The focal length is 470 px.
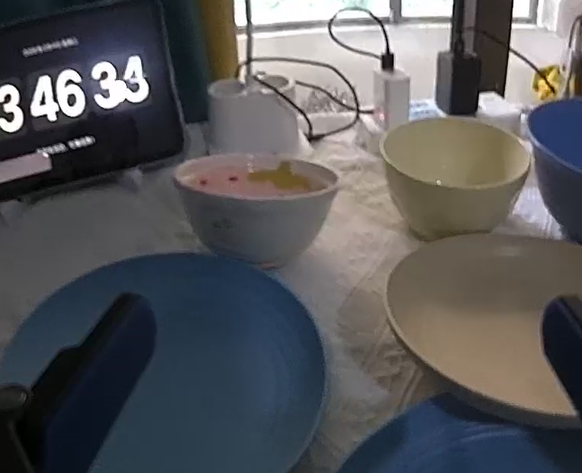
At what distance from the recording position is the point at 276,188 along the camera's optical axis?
1.237 feet

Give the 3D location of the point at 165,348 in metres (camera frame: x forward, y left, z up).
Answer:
(0.277, 0.078, -0.070)

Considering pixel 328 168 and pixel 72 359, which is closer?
pixel 72 359

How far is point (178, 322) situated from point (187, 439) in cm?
8.4

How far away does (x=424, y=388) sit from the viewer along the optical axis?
0.251 meters

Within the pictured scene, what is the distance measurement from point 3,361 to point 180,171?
0.185 metres

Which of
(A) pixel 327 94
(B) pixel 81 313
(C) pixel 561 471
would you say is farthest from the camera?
(A) pixel 327 94

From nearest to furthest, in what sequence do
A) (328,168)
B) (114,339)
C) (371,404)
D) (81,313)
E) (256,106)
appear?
(114,339) < (371,404) < (81,313) < (328,168) < (256,106)

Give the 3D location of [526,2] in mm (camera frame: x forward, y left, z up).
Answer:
(1917, -1175, 1154)

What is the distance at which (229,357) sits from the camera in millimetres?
272

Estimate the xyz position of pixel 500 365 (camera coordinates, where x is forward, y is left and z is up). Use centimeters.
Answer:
(25.2, -12.1, -8.1)

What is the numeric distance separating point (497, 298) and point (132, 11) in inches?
16.92

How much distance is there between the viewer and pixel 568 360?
0.304 feet

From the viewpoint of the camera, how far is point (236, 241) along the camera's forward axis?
0.984ft

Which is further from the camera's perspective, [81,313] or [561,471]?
[81,313]

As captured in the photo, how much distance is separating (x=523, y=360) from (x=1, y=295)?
1.223 feet

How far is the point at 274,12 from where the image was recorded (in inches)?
74.96

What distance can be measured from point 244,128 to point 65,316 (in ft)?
0.851

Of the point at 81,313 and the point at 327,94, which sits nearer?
the point at 81,313

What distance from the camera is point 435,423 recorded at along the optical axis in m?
0.213

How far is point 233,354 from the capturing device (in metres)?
0.273

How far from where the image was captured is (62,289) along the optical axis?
287 millimetres

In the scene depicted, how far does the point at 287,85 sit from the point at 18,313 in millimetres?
339
